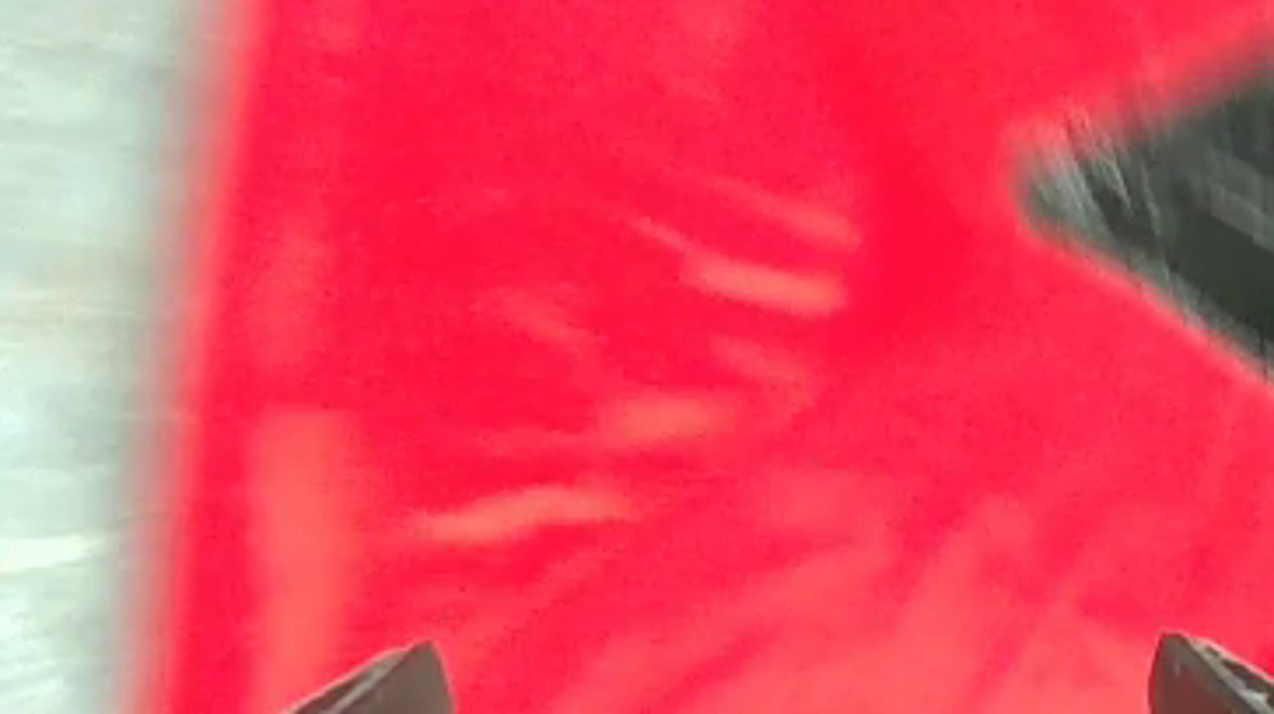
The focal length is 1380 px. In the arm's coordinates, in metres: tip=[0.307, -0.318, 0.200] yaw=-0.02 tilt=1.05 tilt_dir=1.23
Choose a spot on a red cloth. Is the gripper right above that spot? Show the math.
Red cloth: at (645, 358)
Going straight down, the gripper lands at: (409, 652)
Gap right in the image ≈ 0.057 m
Gap up in the image ≈ 0.073 m
Image right, in the arm's axes = (cos(yaw), sin(yaw)) = (cos(-0.02), sin(-0.02)) = (1.000, -0.020)
Image up, in the arm's axes = (-sin(yaw), cos(yaw)) = (0.020, 1.000)
Move = gap right * image right + gap up * image up = 0.057 * (1.000, -0.020) + 0.073 * (0.020, 1.000) = (0.058, 0.072) m
Target = tip + move = (0.307, -0.318) + (0.058, 0.072) = (0.365, -0.246) m
Length of the move = sqrt(0.058^2 + 0.072^2) = 0.092 m
Lined up (within 0.02 m)? 0.092 >= 0.02, so no
